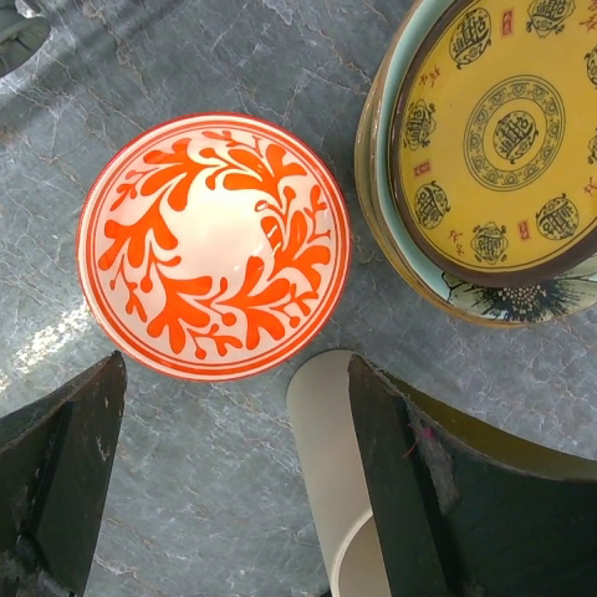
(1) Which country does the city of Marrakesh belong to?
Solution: Marrakesh is in Morocco.
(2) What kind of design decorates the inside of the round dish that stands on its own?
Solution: It has a ring of curling leaves and branches, with thin lines around the rim.
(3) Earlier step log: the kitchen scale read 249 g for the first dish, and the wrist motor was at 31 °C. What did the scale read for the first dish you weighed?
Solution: 249 g
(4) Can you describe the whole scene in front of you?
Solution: I'm looking down at a grey, marbled surface with a decorated orange-and-white bowl on it. A stack of dishes topped by a yellow patterned plate sits to the upper right, and a beige cylindrical cup lies near the bottom. My dark gripper fingers show at the lower edges.
(5) So how far away from us is the red-and-white bowl located at (213,243) in this picture?
Solution: 246 mm.
(6) Is the red-and-white bowl located at (213,243)'s width under 190 mm?
Solution: Yep.
(7) In the actual world, the yellow-and-dark patterned plate located at (519,123) is how far from the red-and-white bowl located at (213,243)?
Solution: 163 mm.
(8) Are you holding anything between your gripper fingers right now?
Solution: No, nothing is held
